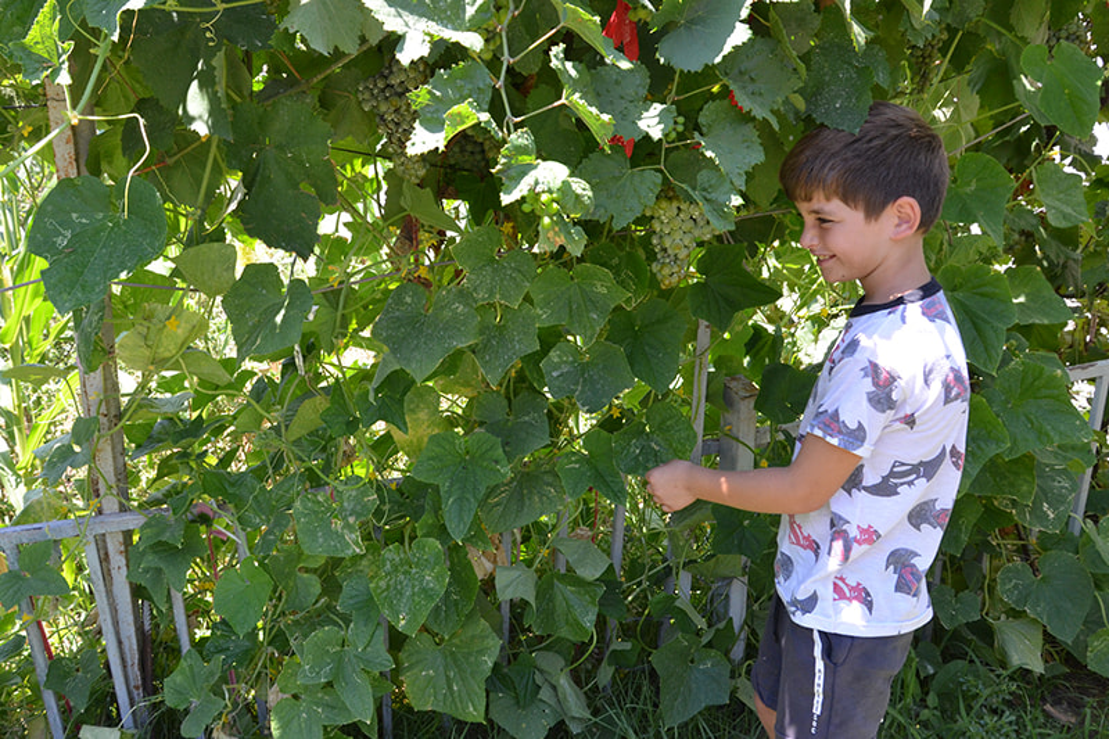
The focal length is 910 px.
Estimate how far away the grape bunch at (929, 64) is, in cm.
164.3
